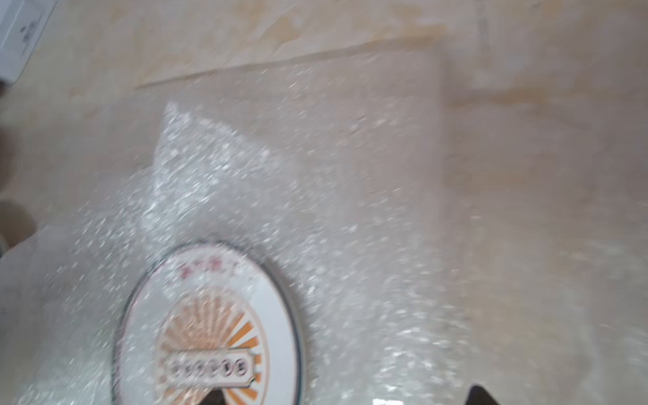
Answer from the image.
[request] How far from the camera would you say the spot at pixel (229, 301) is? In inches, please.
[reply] 11.3 in.
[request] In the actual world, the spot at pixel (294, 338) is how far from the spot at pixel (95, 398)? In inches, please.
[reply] 8.2 in.
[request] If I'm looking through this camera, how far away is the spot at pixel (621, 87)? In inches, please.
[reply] 8.4 in.
